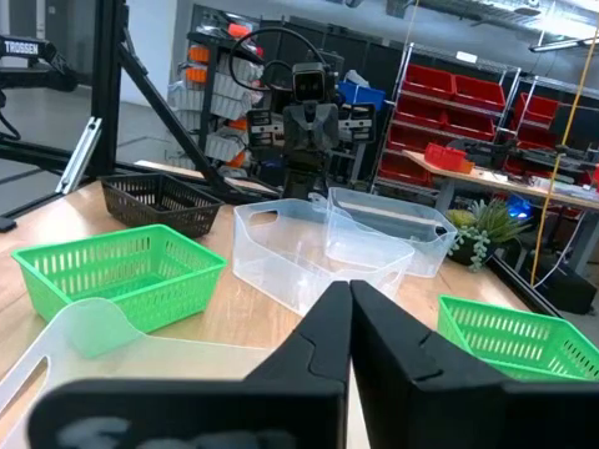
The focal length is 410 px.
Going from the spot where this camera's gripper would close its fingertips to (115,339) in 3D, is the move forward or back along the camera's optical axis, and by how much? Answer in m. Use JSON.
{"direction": "forward", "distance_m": 0.160}

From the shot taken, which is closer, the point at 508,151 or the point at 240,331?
the point at 240,331

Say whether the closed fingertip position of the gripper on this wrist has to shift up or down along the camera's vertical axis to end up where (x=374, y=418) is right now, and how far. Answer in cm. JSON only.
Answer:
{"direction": "down", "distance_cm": 1.9}

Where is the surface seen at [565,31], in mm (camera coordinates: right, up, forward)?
(2747, 1987, 4069)

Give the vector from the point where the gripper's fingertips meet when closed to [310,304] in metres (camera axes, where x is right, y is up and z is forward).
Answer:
(-0.001, -0.068, 0.325)

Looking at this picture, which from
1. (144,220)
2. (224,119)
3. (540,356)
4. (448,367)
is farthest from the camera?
(224,119)

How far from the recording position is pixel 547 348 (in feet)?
1.386

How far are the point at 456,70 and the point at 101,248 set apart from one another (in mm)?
4509

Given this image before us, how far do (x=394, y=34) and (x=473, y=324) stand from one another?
4.514m

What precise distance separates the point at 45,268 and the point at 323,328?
0.362m

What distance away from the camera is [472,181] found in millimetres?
2397

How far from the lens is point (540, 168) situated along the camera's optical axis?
3.356 m

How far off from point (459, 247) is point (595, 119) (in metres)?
3.530

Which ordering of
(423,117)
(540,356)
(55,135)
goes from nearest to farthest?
(540,356), (55,135), (423,117)

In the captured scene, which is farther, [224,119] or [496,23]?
[496,23]

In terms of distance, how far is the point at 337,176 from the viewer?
15.180ft

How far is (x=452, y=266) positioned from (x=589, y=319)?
2.608m

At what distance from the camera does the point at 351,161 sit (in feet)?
14.774

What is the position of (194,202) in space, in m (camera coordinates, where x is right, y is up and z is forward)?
(-0.158, 0.033, 0.611)

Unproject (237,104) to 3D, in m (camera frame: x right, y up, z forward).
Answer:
(-0.403, 0.789, 2.659)

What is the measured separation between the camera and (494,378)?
0.178ft

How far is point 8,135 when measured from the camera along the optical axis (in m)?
0.763

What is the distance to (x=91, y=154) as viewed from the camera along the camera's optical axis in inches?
27.04

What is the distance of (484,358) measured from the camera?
418mm

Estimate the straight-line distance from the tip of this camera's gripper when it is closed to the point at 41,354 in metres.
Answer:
0.191

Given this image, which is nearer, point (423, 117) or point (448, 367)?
point (448, 367)

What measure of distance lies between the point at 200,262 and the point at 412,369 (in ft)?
1.228
